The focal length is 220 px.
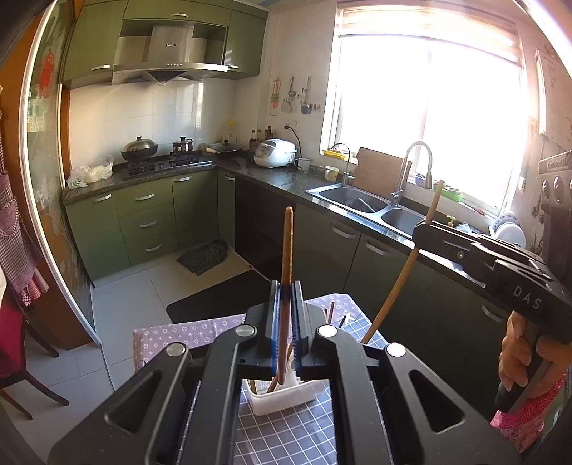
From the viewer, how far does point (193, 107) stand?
176.1cm

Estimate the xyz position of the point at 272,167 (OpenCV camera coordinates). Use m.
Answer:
(-0.091, -0.508, 1.627)

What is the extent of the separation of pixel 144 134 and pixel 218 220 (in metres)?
1.10

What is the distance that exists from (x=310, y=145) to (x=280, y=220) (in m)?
0.75

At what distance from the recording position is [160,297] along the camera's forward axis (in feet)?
4.54

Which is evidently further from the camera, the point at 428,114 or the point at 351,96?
the point at 351,96

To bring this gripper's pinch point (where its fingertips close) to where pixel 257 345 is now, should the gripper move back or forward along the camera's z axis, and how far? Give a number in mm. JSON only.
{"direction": "back", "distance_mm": 55}

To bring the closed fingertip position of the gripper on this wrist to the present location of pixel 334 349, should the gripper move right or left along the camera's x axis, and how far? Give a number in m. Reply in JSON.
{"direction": "right", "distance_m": 0.018}

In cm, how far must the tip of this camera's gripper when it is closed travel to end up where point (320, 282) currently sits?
112.5

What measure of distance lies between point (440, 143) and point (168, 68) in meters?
1.91

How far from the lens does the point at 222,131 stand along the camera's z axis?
2.09 metres

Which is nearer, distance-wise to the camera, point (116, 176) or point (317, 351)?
point (317, 351)

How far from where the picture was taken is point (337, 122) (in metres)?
1.53

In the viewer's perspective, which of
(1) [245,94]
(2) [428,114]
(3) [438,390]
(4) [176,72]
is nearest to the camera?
(3) [438,390]

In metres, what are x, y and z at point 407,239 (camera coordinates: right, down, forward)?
(0.514, 0.021, 0.820)

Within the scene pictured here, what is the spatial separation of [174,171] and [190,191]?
0.744 ft

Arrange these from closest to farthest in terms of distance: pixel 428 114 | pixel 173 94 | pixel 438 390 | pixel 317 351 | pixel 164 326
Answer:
1. pixel 438 390
2. pixel 317 351
3. pixel 164 326
4. pixel 428 114
5. pixel 173 94

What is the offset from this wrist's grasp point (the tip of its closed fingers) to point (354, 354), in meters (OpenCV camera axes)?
(0.024, 0.006, -0.066)

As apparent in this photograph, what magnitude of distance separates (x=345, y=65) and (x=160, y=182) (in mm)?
1668

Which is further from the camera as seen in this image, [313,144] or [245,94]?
[245,94]

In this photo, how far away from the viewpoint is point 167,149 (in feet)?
5.79

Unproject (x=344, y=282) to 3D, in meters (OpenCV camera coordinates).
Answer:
(0.307, 0.246, 1.075)

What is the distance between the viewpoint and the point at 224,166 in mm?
1611

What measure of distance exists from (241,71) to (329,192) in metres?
1.40

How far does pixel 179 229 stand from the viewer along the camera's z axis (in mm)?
1692

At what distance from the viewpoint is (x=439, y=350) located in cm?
72.6

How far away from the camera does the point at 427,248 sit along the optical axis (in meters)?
0.13
